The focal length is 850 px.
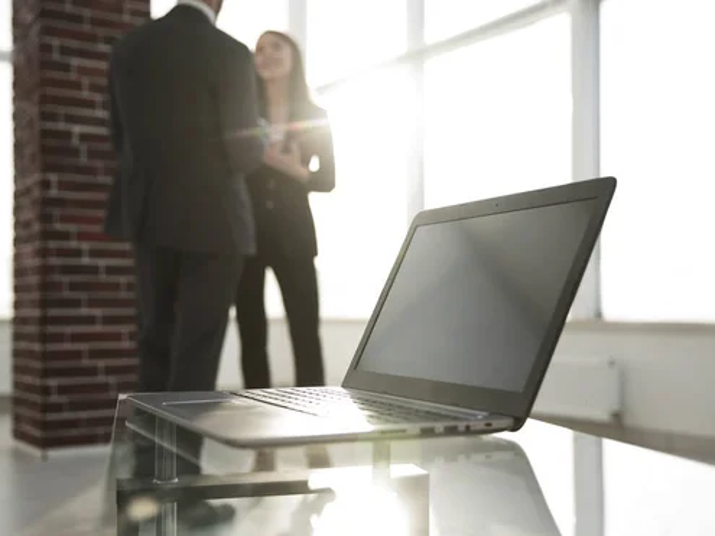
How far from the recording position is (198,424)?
2.54 feet

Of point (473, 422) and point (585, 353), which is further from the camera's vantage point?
point (585, 353)

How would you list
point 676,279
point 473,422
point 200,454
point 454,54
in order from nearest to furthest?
point 473,422, point 200,454, point 676,279, point 454,54

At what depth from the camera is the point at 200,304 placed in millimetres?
2174

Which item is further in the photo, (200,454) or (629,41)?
(629,41)

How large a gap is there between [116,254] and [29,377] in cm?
57

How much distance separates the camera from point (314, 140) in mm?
2911

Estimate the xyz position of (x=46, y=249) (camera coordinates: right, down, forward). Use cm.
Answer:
(-112, -7, 310)

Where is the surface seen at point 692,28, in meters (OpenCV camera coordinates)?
(1.37, -0.98, 3.42)

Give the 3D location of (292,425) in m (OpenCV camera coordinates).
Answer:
(-0.06, 0.14, 0.75)

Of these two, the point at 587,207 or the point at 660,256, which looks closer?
the point at 587,207

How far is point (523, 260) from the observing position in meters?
0.93

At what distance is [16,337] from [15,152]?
0.73 m

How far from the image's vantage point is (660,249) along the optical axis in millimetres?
3528

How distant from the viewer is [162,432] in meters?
1.00

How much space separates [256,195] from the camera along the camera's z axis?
278 cm

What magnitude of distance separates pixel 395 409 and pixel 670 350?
273cm

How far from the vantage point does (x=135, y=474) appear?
3.31ft

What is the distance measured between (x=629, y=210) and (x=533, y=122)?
75 cm

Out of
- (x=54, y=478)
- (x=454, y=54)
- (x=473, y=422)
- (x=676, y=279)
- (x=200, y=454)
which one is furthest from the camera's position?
(x=454, y=54)

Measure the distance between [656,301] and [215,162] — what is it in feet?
7.04

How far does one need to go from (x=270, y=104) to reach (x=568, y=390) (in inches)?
71.1

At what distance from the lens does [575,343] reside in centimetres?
376
